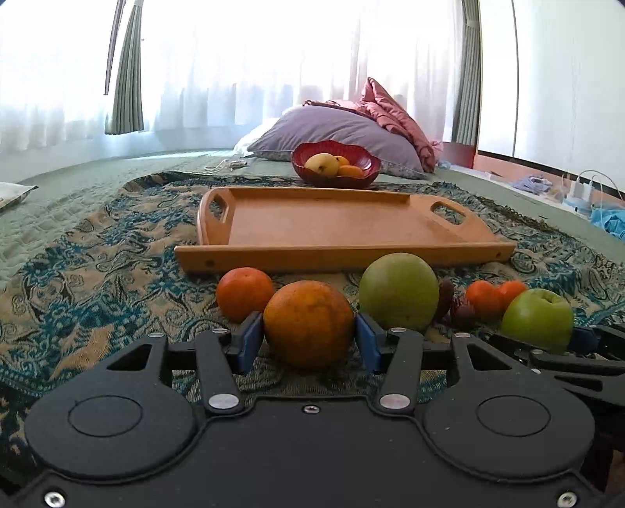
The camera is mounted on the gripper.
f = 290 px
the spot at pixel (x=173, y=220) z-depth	34.4 cm.
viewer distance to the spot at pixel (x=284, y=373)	14.8 cm.
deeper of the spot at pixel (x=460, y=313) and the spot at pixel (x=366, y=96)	The spot at pixel (x=366, y=96).
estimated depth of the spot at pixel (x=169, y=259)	25.9 cm.
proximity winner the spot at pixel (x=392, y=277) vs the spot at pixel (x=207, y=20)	The spot at pixel (x=392, y=277).
